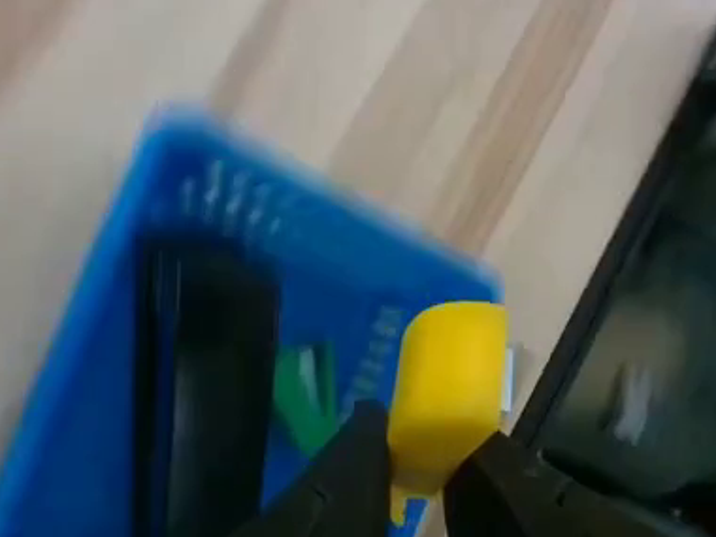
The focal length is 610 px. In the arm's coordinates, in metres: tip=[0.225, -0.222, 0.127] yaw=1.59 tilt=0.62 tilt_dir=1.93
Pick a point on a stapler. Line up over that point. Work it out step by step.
Stapler: at (200, 423)
Going straight down, the gripper lands at: (250, 359)
Offset right in the image ≈ -0.014 m
Offset up in the image ≈ -0.017 m
Image right, in the arm's axes = (cos(yaw), sin(yaw)) = (cos(1.59), sin(1.59)) = (-0.019, 1.000)
Image up, in the arm's axes = (-sin(yaw), cos(yaw)) = (-1.000, -0.019)
Move = offset right · image right + offset up · image up = -0.014 · (-0.019, 1.000) + (-0.017) · (-1.000, -0.019) = (0.017, -0.014) m
Goal = tip + move = (0.225, -0.222) + (0.017, -0.014) = (0.242, -0.236) m
Length of the move = √(0.017² + (-0.014)²) = 0.022 m
Lined up before moving (within 0.02 m)? 0.022 ≥ 0.02, so no
